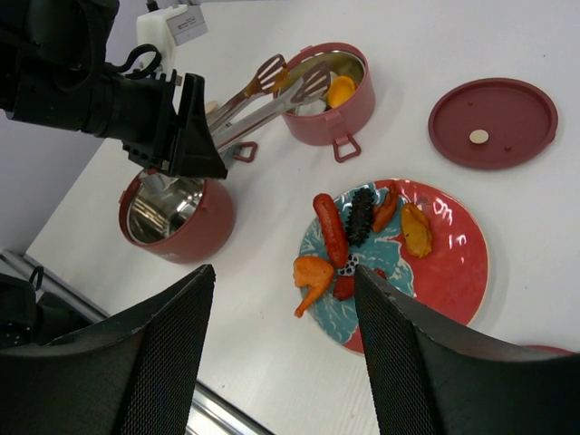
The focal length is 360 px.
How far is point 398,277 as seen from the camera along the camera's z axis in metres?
0.407

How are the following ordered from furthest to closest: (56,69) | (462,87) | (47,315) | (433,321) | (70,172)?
(70,172), (47,315), (462,87), (56,69), (433,321)

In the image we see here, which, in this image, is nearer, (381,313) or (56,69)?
(381,313)

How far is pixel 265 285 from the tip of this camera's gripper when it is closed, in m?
0.335

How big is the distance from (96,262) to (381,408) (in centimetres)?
62.7

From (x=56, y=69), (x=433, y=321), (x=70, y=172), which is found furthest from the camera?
(x=70, y=172)

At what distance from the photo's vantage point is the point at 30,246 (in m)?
0.705

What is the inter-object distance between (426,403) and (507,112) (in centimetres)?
48.7

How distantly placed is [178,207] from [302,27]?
42.9 cm

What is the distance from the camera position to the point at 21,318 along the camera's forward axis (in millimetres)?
457

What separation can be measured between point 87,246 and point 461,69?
68.5 centimetres

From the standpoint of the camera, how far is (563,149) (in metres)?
0.410

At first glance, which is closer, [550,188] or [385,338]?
[385,338]

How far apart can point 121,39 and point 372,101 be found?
0.631 meters

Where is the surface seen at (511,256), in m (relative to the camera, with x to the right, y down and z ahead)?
(0.241, 0.038, 0.382)

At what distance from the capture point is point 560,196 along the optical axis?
389 millimetres

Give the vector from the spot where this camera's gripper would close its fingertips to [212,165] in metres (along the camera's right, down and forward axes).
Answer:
(-0.082, -0.081, 0.244)

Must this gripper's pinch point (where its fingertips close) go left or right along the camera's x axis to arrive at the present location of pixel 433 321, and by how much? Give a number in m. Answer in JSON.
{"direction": "right", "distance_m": 0.039}

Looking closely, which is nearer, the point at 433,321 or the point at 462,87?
the point at 433,321

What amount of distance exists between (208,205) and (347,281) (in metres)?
0.197

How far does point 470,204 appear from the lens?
42.2 centimetres

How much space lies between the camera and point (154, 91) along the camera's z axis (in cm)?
33.0

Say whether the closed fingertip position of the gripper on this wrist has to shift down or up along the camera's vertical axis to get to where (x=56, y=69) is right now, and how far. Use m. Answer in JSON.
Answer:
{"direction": "up", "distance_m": 0.131}

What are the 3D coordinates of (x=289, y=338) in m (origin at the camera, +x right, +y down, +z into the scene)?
(0.000, 0.144, 0.433)

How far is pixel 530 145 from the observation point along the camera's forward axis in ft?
1.379

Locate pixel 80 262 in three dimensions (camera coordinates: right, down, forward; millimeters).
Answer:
(-375, 75, 630)

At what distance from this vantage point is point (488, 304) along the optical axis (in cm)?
37.1
